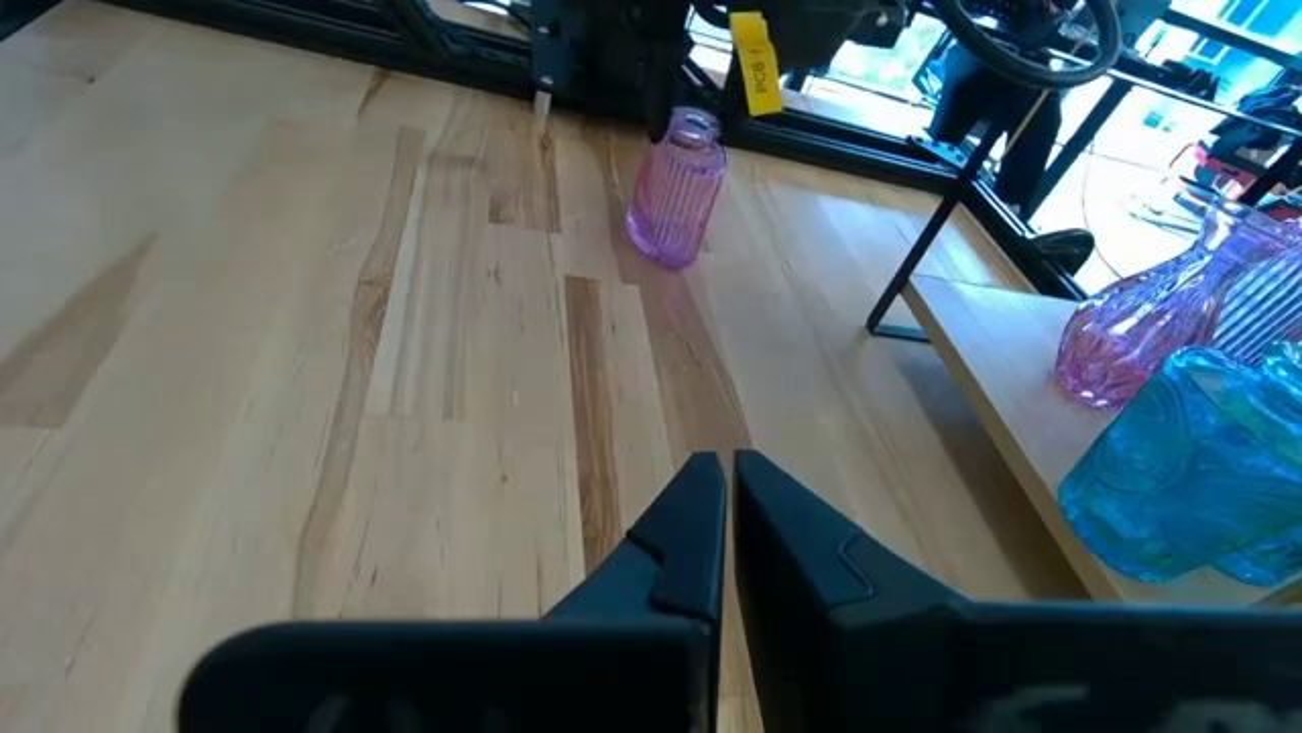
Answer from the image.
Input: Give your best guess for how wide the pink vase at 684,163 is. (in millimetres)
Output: 48 mm
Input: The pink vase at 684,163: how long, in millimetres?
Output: 91 mm
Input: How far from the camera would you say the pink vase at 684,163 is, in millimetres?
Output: 384 mm
